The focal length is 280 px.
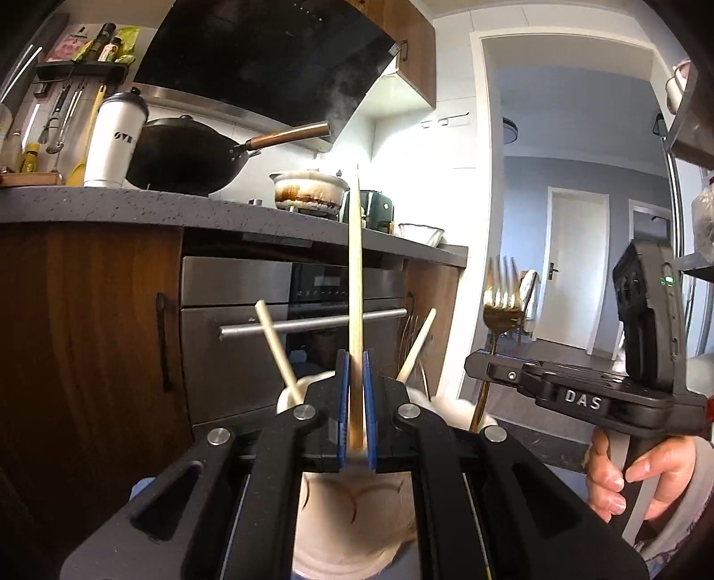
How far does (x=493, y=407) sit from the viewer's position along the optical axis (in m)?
1.375

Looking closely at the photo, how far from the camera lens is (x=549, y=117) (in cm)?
200.9

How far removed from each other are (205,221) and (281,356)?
287 mm

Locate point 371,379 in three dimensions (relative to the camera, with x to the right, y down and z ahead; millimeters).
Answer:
(7, 33, 100)

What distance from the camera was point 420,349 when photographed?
0.164 metres

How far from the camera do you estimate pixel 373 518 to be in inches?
3.90

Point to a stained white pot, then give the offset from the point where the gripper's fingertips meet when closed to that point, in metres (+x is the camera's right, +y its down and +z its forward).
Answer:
(308, 190), offset (-0.130, -0.332, 0.624)

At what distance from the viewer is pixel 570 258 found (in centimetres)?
273.6

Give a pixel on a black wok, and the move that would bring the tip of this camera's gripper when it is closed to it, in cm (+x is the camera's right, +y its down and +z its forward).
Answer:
(183, 152), offset (-34.2, -31.7, 29.2)

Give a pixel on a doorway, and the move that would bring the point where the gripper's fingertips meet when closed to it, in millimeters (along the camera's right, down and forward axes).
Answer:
(580, 223), offset (2974, -932, 2460)

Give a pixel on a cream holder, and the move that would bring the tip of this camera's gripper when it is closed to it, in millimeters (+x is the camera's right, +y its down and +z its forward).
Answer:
[348,504], offset (-2, 63, -32)

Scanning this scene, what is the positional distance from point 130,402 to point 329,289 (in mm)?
439

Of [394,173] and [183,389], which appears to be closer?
[183,389]

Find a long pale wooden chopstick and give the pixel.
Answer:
(356, 277)

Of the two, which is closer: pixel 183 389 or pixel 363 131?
pixel 183 389

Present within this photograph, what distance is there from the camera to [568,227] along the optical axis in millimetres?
2714

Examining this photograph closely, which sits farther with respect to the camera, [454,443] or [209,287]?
[209,287]

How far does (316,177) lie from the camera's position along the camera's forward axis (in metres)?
0.752

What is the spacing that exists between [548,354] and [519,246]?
56.98 inches

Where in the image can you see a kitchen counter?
[179, 205]

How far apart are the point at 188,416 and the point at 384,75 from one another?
1336mm

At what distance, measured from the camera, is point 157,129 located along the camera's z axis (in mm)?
362

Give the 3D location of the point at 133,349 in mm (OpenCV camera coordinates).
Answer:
(-313, 82, 293)
